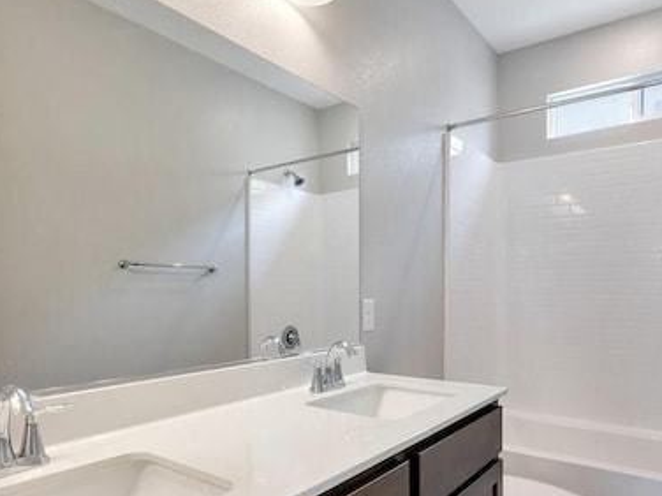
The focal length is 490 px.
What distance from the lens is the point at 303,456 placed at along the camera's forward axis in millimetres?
873

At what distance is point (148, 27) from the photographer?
3.99ft

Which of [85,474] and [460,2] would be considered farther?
[460,2]

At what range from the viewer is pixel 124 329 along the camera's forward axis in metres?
1.10

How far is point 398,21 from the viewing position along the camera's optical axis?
7.12 feet

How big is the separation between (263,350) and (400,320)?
79 cm

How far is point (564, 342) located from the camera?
2.81 meters

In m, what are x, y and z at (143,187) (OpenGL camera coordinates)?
(-0.45, 0.14, -1.17)

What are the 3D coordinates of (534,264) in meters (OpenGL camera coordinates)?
(1.23, -0.12, -2.96)

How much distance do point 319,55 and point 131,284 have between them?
1.03 m

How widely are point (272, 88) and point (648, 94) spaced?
232cm

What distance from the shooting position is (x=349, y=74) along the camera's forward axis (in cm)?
185

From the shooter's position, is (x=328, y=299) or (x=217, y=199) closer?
(x=217, y=199)

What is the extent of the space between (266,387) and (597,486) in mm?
1552

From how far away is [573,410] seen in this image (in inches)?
108

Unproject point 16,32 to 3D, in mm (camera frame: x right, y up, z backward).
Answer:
(-611, 412, -987)

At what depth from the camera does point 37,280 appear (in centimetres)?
97

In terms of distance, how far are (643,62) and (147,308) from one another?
9.49ft

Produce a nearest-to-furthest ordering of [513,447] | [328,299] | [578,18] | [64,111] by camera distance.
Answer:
[64,111] → [328,299] → [513,447] → [578,18]

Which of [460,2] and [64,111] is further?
[460,2]

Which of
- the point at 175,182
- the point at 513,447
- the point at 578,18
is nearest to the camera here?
the point at 175,182

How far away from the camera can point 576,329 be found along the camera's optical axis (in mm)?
2779

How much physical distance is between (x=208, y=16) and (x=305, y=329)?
0.95 m
